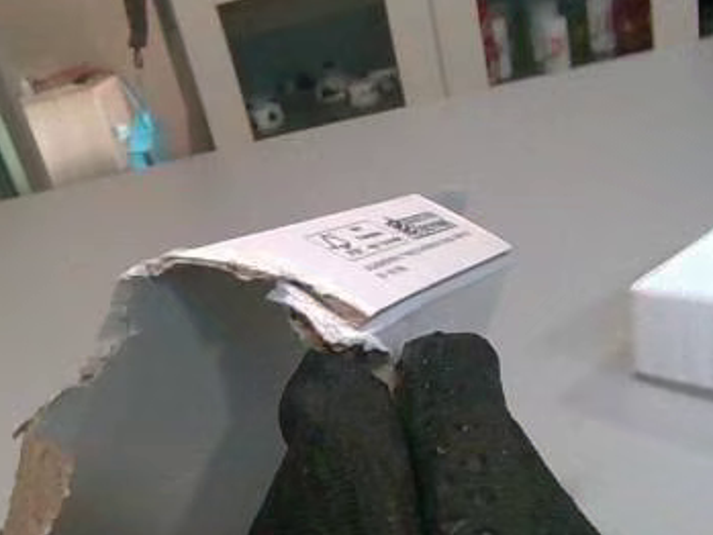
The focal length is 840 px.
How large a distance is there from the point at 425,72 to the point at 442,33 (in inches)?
2.26

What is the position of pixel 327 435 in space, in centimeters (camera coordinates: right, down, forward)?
(-0.3, 1.6, 7.7)

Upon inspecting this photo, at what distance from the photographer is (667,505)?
9.63 inches

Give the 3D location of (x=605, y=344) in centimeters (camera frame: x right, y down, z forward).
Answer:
(9.8, 3.0, 33.1)

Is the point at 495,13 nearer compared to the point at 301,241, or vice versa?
the point at 301,241

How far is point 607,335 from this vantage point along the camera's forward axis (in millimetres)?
335

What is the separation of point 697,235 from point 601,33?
0.888m

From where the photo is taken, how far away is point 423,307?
117 mm

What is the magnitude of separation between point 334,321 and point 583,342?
24.9cm

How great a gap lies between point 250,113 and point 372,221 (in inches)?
44.86

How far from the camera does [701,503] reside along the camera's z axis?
0.795 feet

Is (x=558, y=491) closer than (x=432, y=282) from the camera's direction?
Yes

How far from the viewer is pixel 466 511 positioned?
66mm

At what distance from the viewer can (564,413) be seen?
11.62 inches

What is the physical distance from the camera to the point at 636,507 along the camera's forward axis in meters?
0.246

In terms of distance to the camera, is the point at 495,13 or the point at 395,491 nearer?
the point at 395,491

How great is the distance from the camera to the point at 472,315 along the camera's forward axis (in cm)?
13.6
